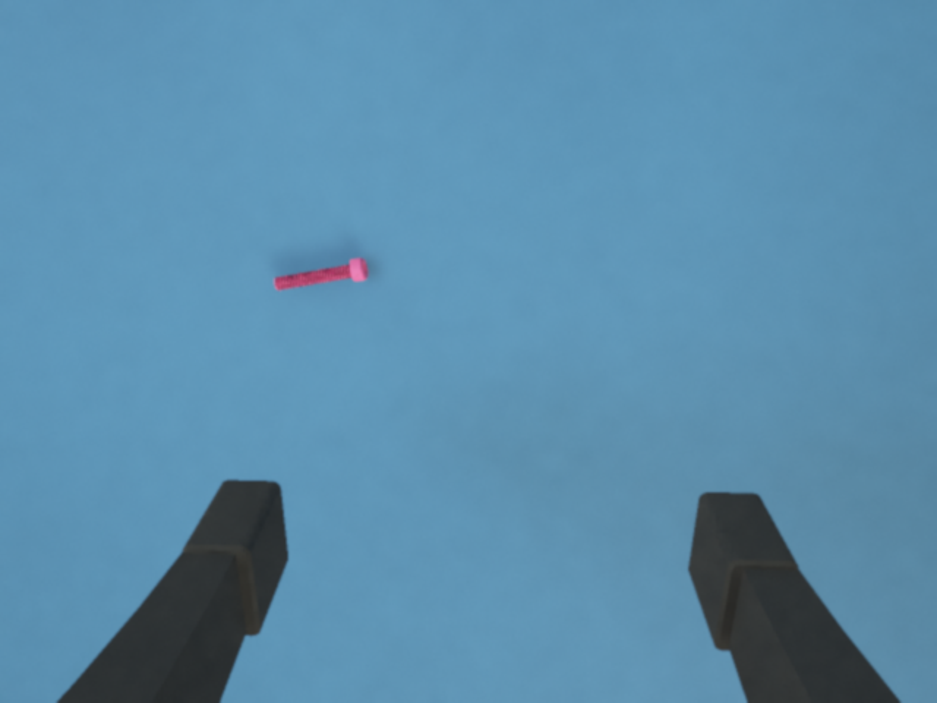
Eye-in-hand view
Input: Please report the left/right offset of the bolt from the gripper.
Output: left 0.035 m
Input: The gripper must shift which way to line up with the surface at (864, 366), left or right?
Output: right
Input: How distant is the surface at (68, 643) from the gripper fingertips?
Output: roughly 0.158 m
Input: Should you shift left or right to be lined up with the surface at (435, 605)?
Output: left
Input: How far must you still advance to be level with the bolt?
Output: roughly 0.050 m
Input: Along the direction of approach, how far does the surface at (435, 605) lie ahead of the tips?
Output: roughly 0.053 m
